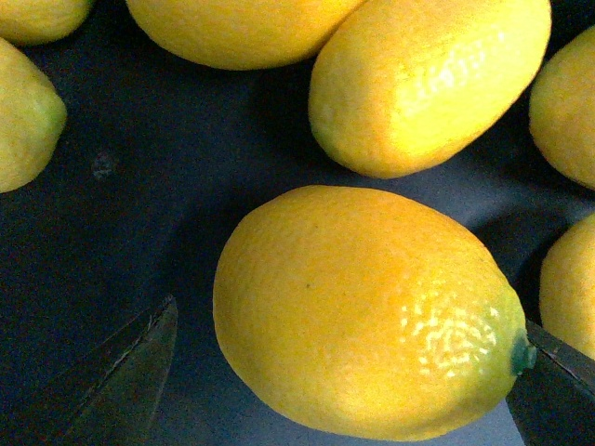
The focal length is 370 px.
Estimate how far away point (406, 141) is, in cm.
9.5
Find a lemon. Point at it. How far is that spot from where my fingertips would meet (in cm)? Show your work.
Where the fingertips would meet: pixel (327, 310), depth: about 10.0 cm
Lemon: pixel (363, 311), depth: about 7.5 cm
Forward = object depth - fingertip depth = 7.5 - 10.0 = -2.5 cm
Right of the fingertips: about 0.5 cm
Down from the fingertips: about -0.5 cm
Straight-line distance = sqrt(forward^2 + right^2 + down^2) = sqrt((-2.5)^2 + 0.5^2 + (-0.5)^2) = 2.6 cm
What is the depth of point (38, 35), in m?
0.130
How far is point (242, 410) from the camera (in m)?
0.133
